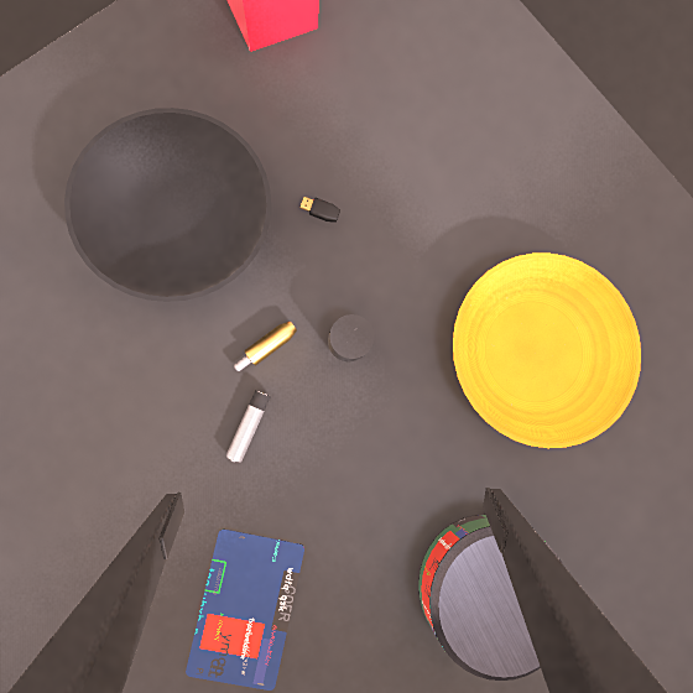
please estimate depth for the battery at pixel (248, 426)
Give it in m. 0.293 m
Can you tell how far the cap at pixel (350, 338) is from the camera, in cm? 29.0 cm
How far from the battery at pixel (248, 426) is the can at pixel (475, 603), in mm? 166 mm
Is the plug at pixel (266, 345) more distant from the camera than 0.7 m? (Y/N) N
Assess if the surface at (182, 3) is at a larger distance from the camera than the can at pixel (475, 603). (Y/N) Y
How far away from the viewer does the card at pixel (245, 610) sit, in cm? 29.1 cm
